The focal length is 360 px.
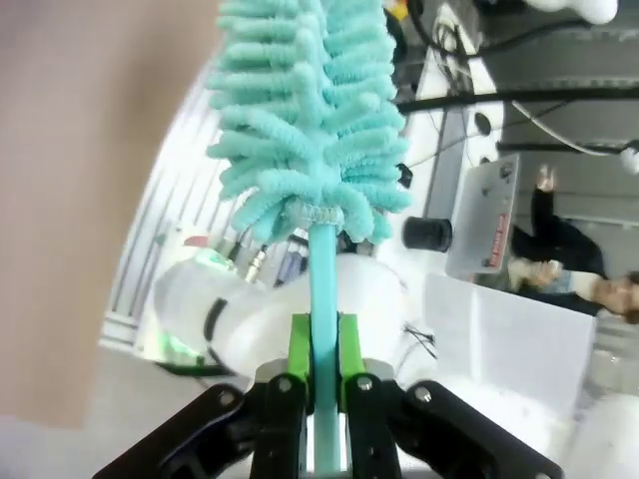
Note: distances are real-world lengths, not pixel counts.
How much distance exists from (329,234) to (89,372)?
16.06 inches

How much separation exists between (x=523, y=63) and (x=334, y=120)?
11.227 feet

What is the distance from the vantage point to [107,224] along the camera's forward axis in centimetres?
37.2

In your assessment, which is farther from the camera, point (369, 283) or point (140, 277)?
point (140, 277)

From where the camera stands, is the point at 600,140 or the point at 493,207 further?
the point at 600,140

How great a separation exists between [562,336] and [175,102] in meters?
0.72

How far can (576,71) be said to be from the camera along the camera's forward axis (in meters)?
2.20

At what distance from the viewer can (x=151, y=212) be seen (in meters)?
0.55

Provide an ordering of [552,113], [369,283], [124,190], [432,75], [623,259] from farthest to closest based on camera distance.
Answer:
[552,113]
[623,259]
[432,75]
[124,190]
[369,283]

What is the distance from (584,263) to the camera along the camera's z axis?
4.213 feet

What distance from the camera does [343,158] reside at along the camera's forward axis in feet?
0.39

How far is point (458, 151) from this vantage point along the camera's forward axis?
3.254 feet

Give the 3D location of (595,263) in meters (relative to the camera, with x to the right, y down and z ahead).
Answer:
(1.201, 0.080, 1.268)

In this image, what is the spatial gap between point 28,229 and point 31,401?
0.685ft

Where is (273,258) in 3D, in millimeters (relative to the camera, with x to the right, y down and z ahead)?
(-95, 26, 709)

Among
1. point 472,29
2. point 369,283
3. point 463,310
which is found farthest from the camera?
point 472,29

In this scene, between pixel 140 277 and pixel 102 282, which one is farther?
pixel 140 277

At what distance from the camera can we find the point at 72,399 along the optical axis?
345mm

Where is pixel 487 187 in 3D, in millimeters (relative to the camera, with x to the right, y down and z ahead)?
(476, -168, 955)

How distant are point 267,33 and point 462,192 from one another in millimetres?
1009

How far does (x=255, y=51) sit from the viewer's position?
114 mm

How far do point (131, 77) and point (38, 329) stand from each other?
1.044 ft

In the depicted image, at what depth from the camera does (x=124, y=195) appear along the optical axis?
383 millimetres
